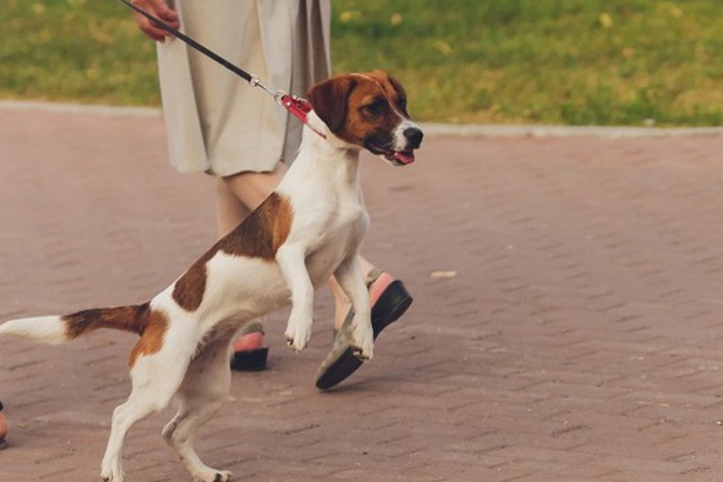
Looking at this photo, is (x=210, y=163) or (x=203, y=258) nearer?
(x=203, y=258)

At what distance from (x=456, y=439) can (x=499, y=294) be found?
377cm

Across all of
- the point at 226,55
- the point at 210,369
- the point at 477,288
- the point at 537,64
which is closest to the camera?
the point at 210,369

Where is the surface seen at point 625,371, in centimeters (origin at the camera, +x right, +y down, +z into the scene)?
(89, 44, 1244)

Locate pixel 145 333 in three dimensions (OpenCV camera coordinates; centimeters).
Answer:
(-59, 25, 1005)

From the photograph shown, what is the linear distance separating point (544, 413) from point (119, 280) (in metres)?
4.19

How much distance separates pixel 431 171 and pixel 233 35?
7617mm

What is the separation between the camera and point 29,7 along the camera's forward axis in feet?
99.7

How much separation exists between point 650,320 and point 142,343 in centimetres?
418

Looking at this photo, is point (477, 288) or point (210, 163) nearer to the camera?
point (210, 163)

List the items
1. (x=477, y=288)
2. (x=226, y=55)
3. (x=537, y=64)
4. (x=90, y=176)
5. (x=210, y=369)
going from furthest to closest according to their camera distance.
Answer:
(x=537, y=64), (x=90, y=176), (x=477, y=288), (x=226, y=55), (x=210, y=369)

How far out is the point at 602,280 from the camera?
49.5ft

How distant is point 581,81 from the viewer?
23598 mm

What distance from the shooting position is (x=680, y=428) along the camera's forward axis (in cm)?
1110

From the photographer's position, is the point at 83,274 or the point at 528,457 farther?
the point at 83,274

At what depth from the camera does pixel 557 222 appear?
17235 millimetres

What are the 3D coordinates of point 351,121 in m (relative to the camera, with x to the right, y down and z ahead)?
(-0.03, -0.32, 10.02)

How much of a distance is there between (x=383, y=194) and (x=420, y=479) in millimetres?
8550

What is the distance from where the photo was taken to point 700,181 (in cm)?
1877

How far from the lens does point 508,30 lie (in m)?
27.0

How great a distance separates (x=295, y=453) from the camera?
10.8 metres

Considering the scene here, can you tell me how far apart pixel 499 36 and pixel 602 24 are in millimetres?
830

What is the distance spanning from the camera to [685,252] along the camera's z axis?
52.3ft
